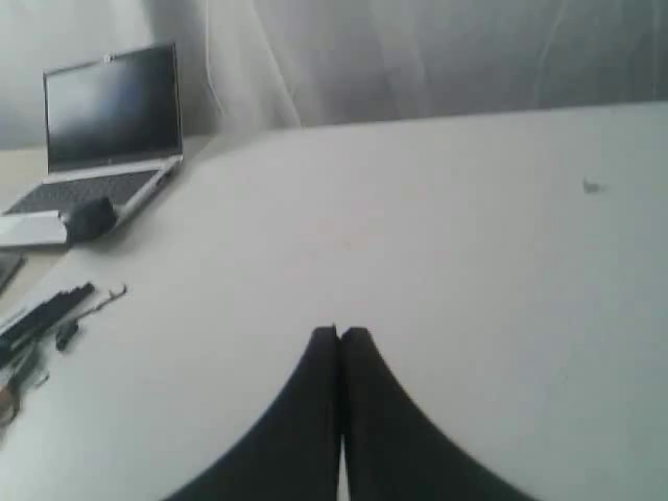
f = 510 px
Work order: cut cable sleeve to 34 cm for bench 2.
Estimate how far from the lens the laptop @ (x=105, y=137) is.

Close to 0.894 m.

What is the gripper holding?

Nothing

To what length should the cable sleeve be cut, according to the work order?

34 cm

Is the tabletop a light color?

Yes, the tabletop is a light color.

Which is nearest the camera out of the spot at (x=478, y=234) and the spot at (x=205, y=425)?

It looks like the spot at (x=205, y=425) is nearer.

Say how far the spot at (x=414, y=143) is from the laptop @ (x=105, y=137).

They're about 0.533 m apart.

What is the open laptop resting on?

A table

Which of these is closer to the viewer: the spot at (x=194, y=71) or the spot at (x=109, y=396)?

The spot at (x=109, y=396), I think.

